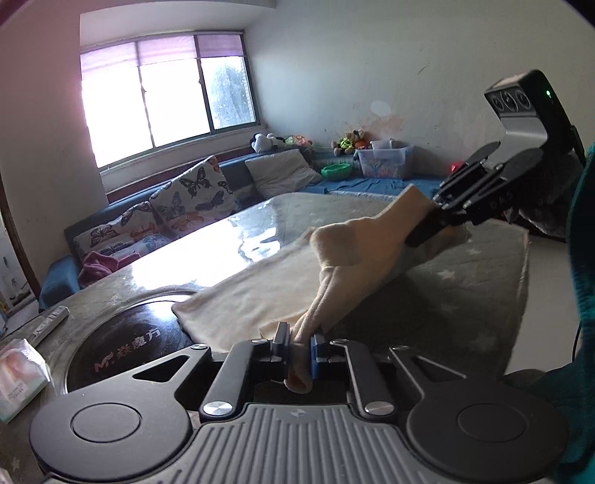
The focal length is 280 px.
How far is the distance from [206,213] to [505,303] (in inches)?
74.54

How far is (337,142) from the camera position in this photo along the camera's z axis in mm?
2496

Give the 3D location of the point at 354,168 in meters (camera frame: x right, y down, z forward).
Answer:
(0.466, -0.802, 2.248)

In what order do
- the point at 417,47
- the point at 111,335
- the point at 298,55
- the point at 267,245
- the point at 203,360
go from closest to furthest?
the point at 203,360 → the point at 111,335 → the point at 267,245 → the point at 417,47 → the point at 298,55

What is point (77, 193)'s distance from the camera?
141.8cm

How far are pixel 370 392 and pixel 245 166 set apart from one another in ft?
7.635

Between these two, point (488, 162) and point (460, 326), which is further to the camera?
point (460, 326)

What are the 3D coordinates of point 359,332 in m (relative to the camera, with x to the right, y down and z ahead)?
(0.060, 0.070, 0.268)

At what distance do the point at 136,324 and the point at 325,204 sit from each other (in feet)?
1.668

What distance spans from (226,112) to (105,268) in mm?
2381

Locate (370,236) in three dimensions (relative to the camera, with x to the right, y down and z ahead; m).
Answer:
(0.056, -0.020, 0.212)

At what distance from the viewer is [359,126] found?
2242mm

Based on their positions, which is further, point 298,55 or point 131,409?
point 298,55

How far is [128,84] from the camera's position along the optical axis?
1.909 metres

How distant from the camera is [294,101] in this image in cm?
259.4

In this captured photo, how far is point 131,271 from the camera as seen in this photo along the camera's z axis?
53.1 centimetres

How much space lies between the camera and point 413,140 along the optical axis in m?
1.947

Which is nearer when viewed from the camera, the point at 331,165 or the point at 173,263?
the point at 173,263

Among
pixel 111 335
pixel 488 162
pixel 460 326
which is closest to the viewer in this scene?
pixel 488 162

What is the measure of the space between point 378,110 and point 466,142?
2.624ft

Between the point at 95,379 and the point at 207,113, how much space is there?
3073mm

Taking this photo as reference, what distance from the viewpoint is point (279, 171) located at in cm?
227.2

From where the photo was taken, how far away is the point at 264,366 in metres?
0.102
